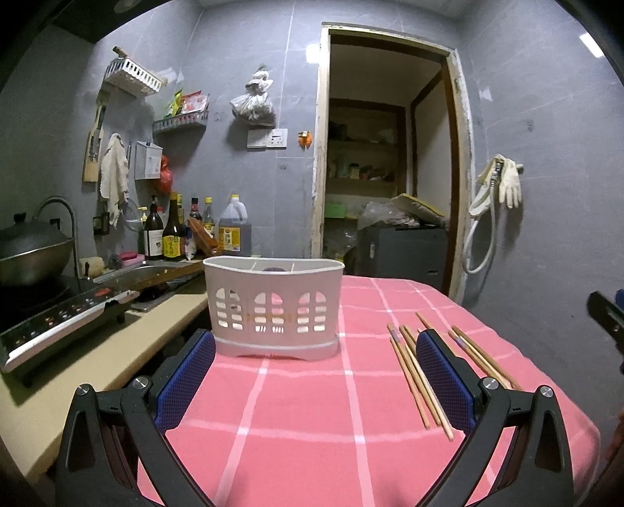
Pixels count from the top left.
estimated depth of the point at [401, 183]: 208.6 centimetres
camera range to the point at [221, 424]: 17.7 centimetres
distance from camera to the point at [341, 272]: 30.4 centimetres
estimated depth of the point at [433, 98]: 136.1 centimetres
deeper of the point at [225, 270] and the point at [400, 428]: the point at [225, 270]
